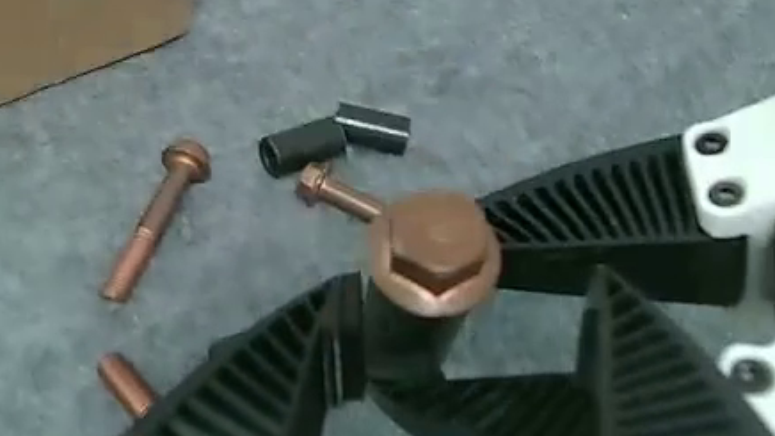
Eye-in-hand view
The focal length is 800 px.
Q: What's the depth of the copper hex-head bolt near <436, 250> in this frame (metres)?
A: 0.120m.
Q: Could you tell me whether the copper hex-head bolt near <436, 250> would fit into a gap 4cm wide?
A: Yes
